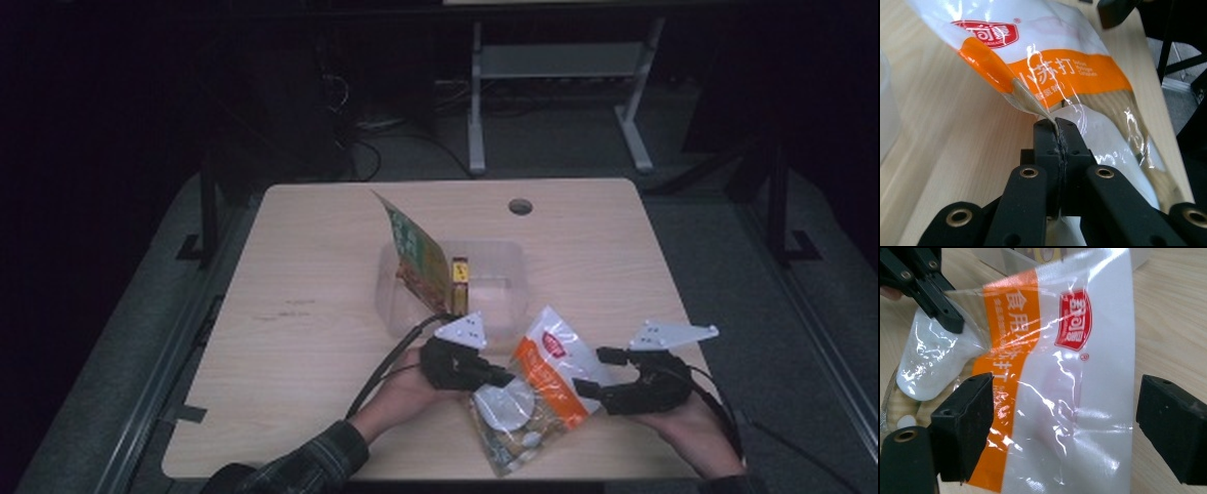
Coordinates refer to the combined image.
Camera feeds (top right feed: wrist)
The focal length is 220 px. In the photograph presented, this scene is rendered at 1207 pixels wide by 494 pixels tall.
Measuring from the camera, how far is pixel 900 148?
141mm

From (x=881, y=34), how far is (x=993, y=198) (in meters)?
0.19

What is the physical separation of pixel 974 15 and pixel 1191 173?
29.0 centimetres

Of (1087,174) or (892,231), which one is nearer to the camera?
(1087,174)

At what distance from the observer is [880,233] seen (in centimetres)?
11.3

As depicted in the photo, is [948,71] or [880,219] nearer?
[880,219]

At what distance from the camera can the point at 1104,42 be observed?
265 mm

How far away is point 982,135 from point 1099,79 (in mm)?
90

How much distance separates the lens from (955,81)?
185 mm

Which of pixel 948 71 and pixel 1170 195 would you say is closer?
pixel 1170 195

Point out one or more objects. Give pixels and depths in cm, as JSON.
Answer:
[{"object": "bag", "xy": [1047, 56], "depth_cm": 13.0}]

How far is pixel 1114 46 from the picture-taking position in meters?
0.27

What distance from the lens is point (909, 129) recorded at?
0.15 metres

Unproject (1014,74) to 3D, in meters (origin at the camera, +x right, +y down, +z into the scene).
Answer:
(-0.015, -0.025, 0.115)

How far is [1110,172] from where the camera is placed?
0.07m

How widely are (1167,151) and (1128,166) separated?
0.344 ft

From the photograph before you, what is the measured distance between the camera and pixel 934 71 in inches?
7.35

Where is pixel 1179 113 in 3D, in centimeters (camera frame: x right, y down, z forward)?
(69.6, -5.0, 116.1)
